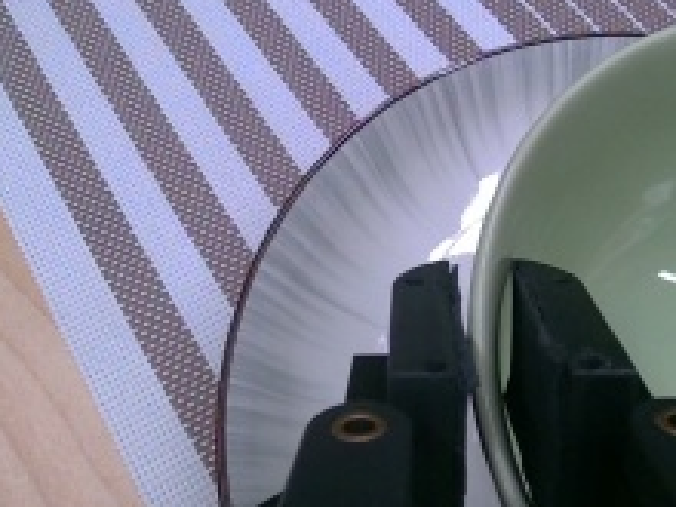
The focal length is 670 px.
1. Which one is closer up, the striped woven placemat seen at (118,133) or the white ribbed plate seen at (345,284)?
the white ribbed plate
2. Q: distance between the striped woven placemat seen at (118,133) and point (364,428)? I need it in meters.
0.150 m
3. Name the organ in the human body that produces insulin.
The pancreas
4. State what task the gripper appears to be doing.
Gripping a bowl by its rim, over a plate
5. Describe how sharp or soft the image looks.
Somewhat soft and low-resolution
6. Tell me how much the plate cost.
Can't tell from the photo
